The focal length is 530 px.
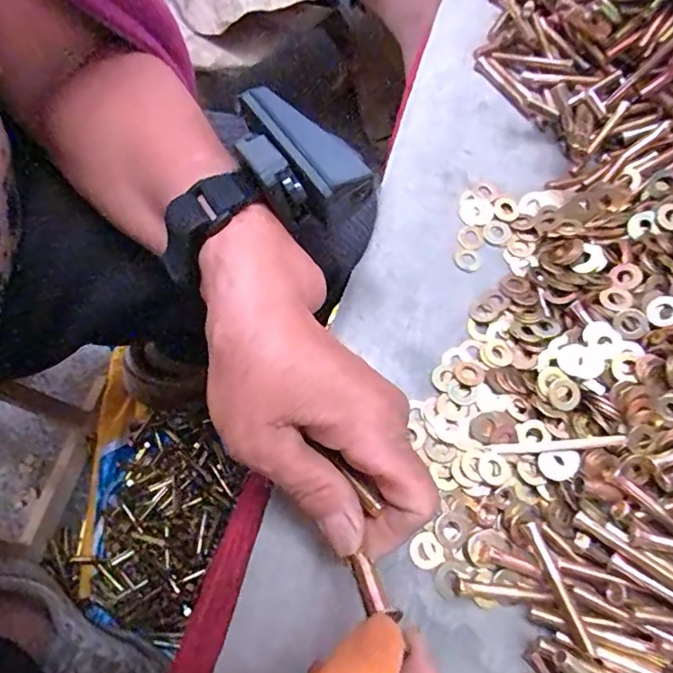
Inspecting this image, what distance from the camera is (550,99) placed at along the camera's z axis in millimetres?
353

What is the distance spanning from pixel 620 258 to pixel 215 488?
20.37 inches

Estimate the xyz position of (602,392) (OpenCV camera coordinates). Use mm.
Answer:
(140, 29, 279)

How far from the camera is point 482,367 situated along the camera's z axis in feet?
0.960

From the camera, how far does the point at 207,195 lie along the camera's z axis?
23.3 centimetres

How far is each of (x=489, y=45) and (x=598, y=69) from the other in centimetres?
7.7

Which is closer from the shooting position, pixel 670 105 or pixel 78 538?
pixel 670 105

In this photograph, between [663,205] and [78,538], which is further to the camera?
[78,538]

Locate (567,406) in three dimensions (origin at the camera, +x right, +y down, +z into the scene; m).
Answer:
(0.121, 0.037, 0.279)

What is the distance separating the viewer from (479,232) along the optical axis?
0.330m

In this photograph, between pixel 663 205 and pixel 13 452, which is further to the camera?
pixel 13 452

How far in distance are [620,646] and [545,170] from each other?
27.3 cm

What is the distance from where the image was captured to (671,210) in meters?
0.305

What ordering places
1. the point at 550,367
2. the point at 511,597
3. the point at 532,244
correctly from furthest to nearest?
the point at 532,244 → the point at 550,367 → the point at 511,597

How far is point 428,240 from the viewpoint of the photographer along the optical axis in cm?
32.6

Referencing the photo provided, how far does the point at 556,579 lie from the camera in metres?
0.244

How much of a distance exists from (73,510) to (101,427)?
104 millimetres

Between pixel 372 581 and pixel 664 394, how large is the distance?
0.184 meters

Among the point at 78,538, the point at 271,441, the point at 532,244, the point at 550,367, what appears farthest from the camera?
the point at 78,538

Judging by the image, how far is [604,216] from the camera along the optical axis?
318mm

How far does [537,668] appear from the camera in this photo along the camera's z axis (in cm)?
23.9

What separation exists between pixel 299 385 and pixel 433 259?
0.504ft

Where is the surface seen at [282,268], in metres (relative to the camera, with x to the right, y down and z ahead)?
(-0.024, -0.030, 0.232)
